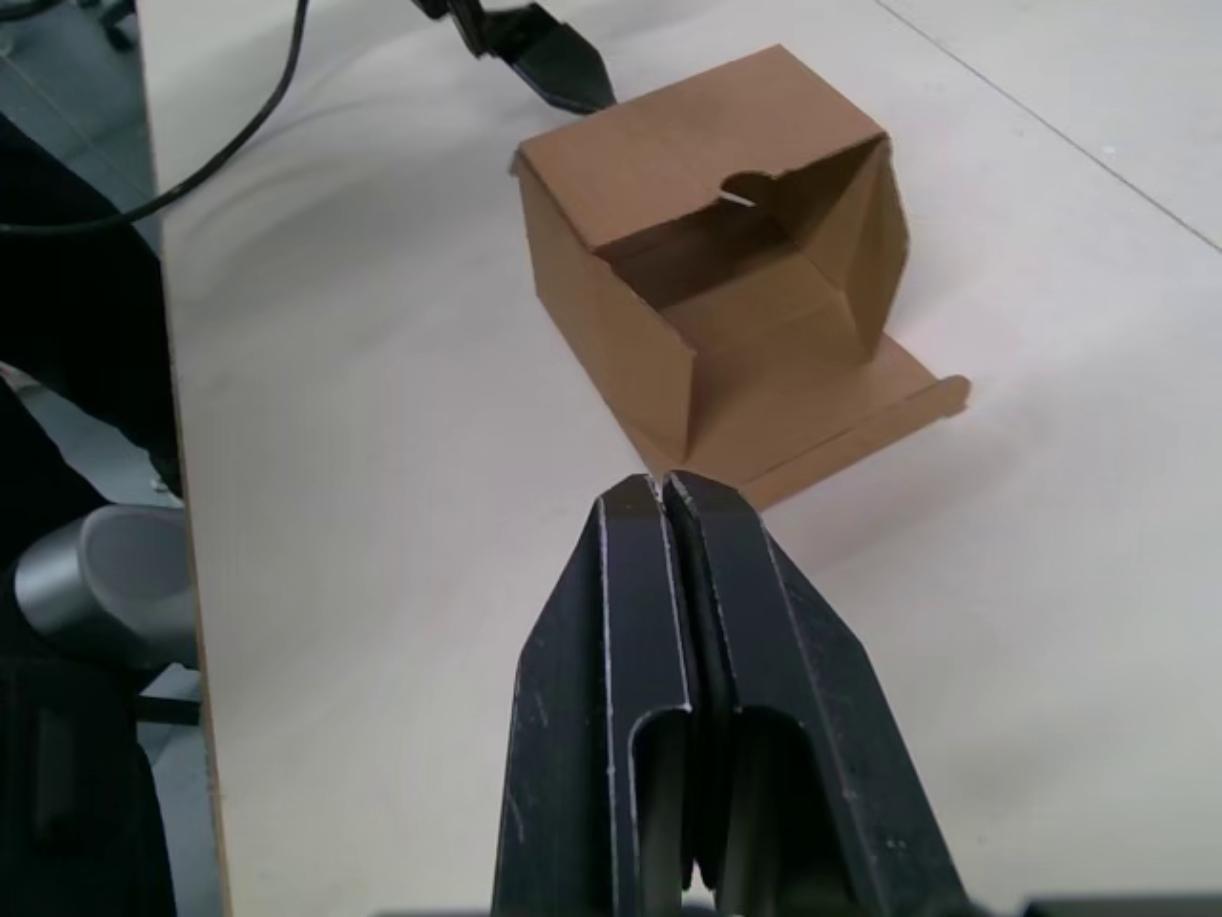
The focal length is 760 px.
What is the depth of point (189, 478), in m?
0.281
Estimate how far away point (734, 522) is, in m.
0.077
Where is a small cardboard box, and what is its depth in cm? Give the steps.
Pixel: (766, 377)
Opposite edges: (664, 88), (814, 480)
Size in the image = sqrt((814 - 664)^2 + (480 - 88)^2) = 420 px
Actual size: about 14.4 cm
Depth = focal length * actual size / size in the image = 760 * 14.4 / 420 = 26.1 cm
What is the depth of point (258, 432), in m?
0.289
